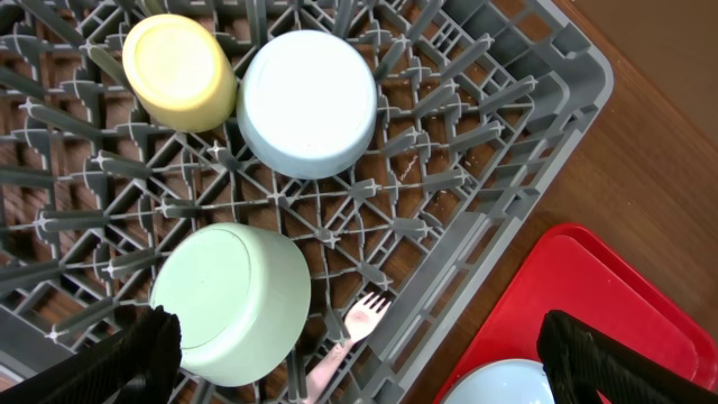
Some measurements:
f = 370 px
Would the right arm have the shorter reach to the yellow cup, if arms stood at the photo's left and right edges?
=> no
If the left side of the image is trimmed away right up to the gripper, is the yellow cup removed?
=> yes
